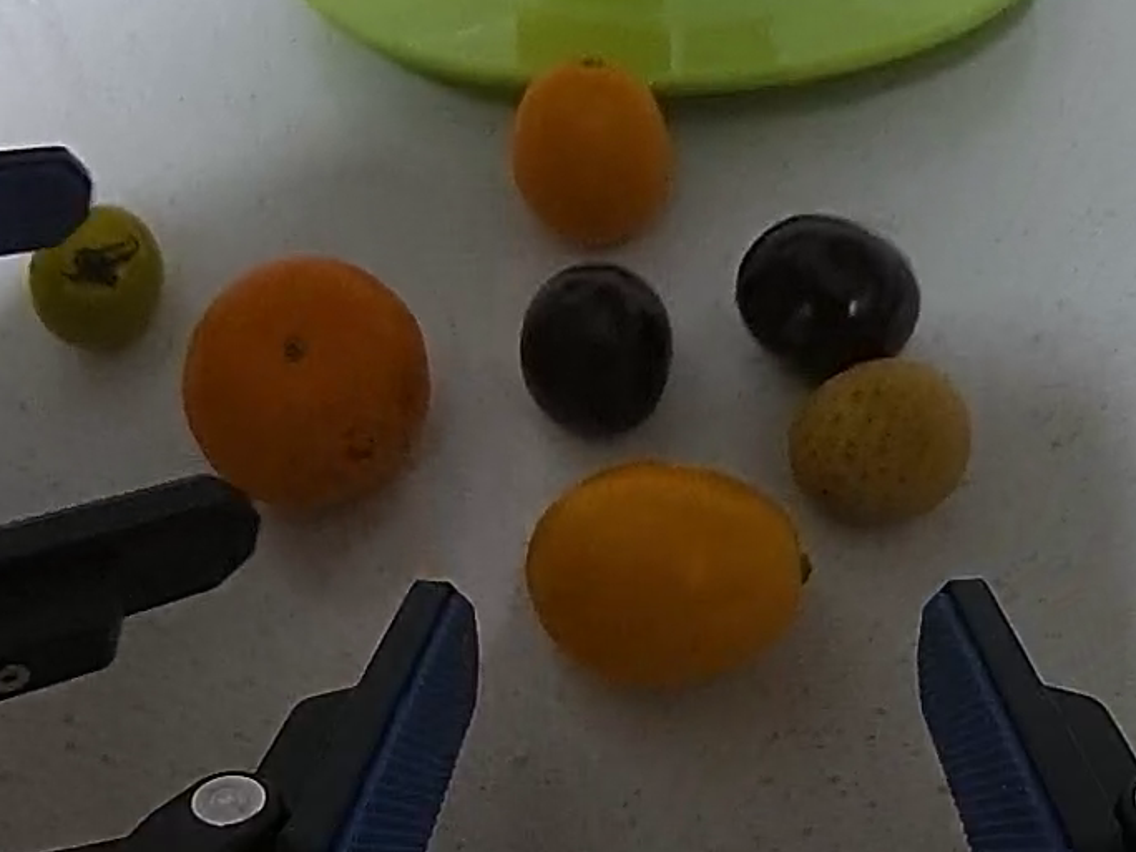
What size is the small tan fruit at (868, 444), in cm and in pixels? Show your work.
Actual size: about 2.7 cm
Endpoints: (791, 460), (968, 424)
Size in the image = sqrt((968 - 791)^2 + (460 - 424)^2) = 181 px
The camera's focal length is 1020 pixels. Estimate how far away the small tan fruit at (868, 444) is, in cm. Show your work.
Depth = focal length * actual size / size in the image = 1020 * 2.7 / 181 = 15.2 cm
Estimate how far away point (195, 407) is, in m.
0.145
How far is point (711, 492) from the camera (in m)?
0.134
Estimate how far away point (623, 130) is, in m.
0.182
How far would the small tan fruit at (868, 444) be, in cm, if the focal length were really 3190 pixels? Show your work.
Depth = focal length * actual size / size in the image = 3190 * 2.7 / 181 = 47.6 cm
